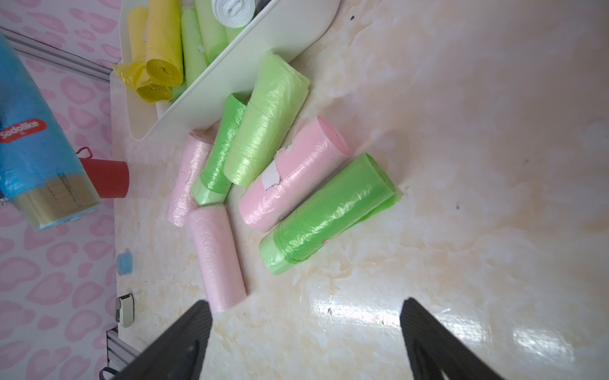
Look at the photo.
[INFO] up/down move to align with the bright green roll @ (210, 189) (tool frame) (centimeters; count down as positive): 4
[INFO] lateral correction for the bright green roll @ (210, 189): left
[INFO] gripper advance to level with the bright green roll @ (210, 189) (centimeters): 20
